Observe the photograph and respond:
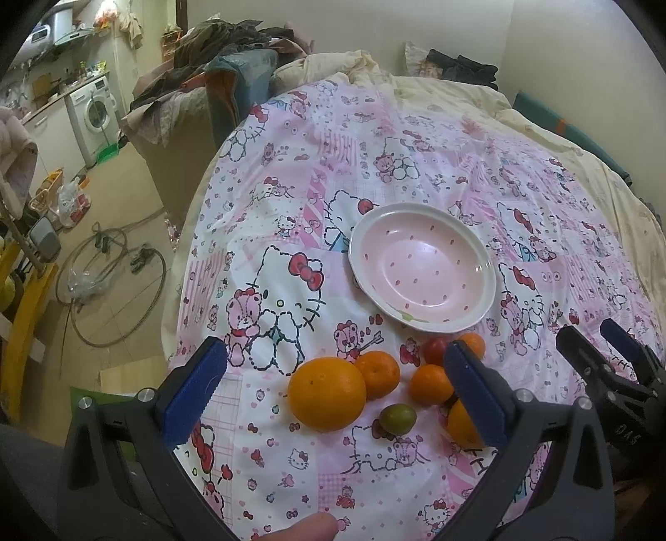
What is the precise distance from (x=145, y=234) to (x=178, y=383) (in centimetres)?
121.2

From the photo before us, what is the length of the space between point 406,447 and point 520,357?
0.182 m

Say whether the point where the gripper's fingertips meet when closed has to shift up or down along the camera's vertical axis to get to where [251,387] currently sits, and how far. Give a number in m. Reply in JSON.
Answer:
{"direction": "down", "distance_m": 0.070}

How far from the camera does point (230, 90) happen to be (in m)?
0.343

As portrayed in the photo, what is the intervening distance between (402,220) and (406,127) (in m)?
0.402

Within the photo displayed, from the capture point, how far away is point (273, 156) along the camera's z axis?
41.2 centimetres

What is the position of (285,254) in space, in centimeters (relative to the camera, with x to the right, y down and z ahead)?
(-5.4, -1.4, 28.1)

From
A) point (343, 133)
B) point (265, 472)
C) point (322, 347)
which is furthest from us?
point (343, 133)

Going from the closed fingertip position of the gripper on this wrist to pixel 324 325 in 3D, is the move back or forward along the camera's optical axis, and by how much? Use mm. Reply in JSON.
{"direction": "forward", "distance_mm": 117}

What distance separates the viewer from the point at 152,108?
46.8 cm

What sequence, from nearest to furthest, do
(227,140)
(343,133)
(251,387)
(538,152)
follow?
(251,387) < (227,140) < (343,133) < (538,152)

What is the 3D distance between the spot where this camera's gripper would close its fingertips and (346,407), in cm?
8.1

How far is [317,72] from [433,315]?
86.2 centimetres

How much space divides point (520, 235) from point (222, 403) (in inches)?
20.30

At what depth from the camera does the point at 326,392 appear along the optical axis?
173 millimetres

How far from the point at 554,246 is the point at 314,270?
44.6cm

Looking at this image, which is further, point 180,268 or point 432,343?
point 180,268

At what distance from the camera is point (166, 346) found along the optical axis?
0.291m

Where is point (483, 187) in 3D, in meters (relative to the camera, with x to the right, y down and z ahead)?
(0.313, -0.167, 0.456)

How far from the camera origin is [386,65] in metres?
1.199

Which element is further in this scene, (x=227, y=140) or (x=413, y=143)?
(x=413, y=143)

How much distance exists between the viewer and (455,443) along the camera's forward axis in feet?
0.608

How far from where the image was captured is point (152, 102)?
456mm

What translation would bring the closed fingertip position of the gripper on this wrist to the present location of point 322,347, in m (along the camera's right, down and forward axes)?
(-0.012, 0.042, 0.107)

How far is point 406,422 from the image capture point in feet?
0.608

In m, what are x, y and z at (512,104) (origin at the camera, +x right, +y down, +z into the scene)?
(1.148, -1.051, 1.102)
